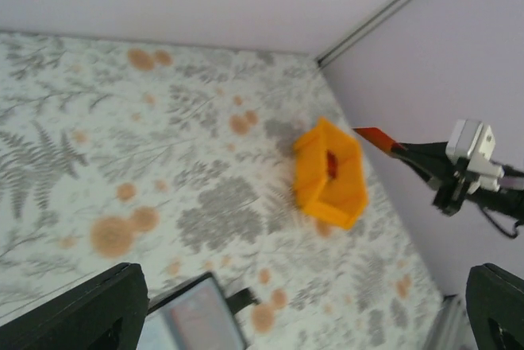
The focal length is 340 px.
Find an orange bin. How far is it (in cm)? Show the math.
Position in the image: (342, 207)
Endpoints: (330, 122), (330, 223)
Span in the image = 223 - 122 = 101 px
Physical span ≈ 18.9 cm
Depth = focal length × physical span / span in the image = 340 × 18.9 / 101 = 63.6 cm
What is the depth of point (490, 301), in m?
0.083
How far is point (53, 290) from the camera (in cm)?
31.6
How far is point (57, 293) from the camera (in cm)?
31.7
